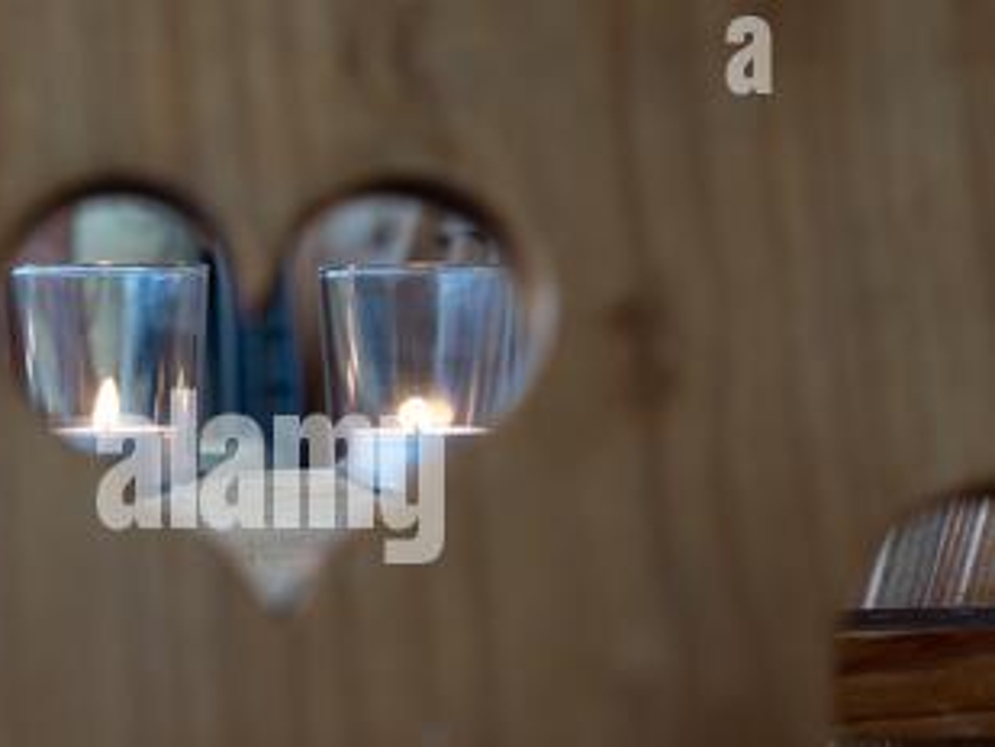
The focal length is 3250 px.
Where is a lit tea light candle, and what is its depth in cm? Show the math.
Pixel: (400, 442)
Endpoints: (349, 474), (452, 413)
Span in pixels = √((452 − 349)² + (474 − 413)²) = 120 px
Physical span ≈ 3.2 cm
Depth = focal length × physical span ÷ span in pixels = 3250 × 3.2 ÷ 120 = 86.7 cm
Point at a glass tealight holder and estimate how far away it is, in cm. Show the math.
Pixel: (416, 362)
Endpoints: (365, 484), (455, 265)
Span in pixels = √((455 − 365)² + (484 − 265)²) = 237 px
Physical span ≈ 6.6 cm
Depth = focal length × physical span ÷ span in pixels = 3250 × 6.6 ÷ 237 = 90.5 cm
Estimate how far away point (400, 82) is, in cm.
58.9
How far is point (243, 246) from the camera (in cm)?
58.6
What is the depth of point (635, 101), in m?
0.59
